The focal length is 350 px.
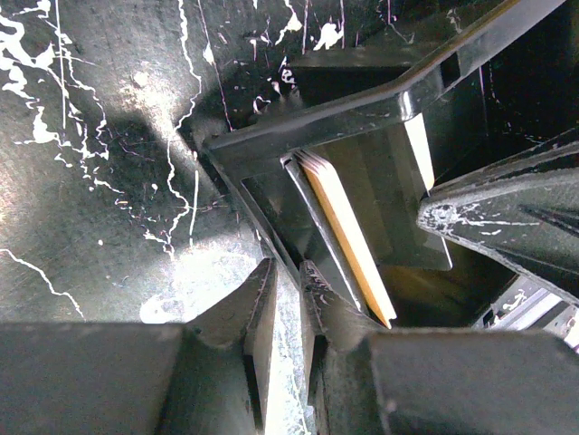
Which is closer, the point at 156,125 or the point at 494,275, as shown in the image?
the point at 156,125

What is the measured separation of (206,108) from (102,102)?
0.037m

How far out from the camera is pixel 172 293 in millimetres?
161

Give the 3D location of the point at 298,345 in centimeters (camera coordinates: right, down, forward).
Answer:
(0.5, 7.7, 21.7)

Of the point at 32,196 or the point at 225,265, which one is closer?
the point at 32,196

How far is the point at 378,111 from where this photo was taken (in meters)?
0.086

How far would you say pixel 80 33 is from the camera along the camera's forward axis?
0.112 m

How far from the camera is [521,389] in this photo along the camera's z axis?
0.031m

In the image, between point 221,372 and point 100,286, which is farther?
point 100,286

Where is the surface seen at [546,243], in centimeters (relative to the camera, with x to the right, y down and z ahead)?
(8.2, 0.7, 11.2)

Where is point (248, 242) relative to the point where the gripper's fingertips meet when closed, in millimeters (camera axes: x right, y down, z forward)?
(-19, -9, 23)

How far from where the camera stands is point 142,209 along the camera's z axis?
0.141 m

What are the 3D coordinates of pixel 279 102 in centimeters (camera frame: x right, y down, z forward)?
(-0.5, -4.8, 14.3)

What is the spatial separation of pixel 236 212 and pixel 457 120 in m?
0.147

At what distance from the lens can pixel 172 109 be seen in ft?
0.438

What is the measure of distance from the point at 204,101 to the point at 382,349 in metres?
0.128

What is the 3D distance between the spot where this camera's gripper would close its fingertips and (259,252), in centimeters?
3.2

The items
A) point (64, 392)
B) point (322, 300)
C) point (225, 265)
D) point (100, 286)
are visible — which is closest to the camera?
point (64, 392)

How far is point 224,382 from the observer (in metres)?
0.052

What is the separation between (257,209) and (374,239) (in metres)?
0.050

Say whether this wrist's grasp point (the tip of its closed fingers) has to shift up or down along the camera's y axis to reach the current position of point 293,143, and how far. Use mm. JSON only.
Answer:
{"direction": "up", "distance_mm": 41}

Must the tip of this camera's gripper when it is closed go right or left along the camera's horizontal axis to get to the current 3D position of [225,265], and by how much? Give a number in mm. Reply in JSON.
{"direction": "left", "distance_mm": 29}

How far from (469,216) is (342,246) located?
45mm

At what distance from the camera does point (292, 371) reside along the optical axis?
0.729 ft

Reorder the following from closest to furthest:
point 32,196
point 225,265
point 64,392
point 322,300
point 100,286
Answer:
point 64,392 < point 322,300 < point 32,196 < point 100,286 < point 225,265

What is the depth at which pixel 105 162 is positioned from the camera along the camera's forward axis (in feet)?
0.422
